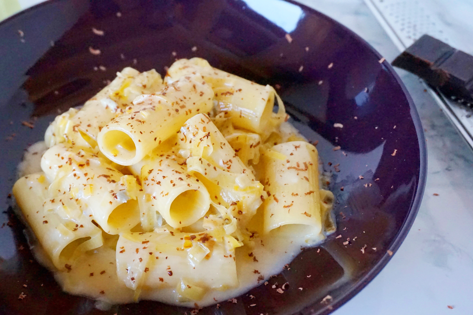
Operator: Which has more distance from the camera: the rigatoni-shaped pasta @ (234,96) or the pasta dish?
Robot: the rigatoni-shaped pasta
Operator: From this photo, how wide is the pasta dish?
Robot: 0.118m
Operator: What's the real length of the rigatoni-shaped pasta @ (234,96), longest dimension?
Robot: 0.052m
